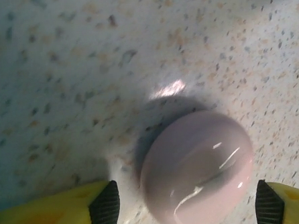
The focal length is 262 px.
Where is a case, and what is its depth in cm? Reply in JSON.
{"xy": [196, 170], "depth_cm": 9.3}
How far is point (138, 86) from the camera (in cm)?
9.1
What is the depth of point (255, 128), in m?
0.137
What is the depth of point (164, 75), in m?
0.096
